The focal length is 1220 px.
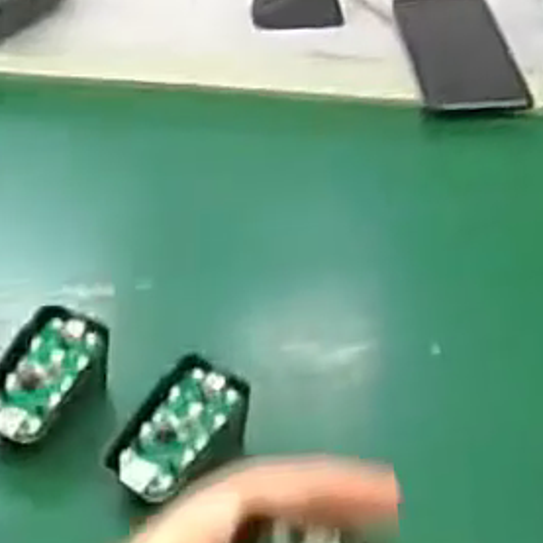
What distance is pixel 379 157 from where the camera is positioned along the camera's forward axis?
91.5 cm

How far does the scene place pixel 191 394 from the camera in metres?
0.587

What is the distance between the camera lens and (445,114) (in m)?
0.841

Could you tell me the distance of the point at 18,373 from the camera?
24.06 inches

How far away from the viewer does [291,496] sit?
0.327 metres

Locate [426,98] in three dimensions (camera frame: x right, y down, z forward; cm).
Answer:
(10.6, -11.8, 82.3)

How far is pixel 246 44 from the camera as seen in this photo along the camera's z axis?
885 mm

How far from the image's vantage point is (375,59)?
34.55 inches

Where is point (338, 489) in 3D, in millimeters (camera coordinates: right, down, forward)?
(18, 57, 327)

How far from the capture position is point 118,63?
85.0 cm

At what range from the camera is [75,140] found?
104.8cm

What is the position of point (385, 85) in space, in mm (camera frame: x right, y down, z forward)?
(79, -130, 842)

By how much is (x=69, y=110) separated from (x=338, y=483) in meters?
0.757

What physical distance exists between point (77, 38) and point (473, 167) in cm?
30.0

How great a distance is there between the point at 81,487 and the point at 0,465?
0.042 meters
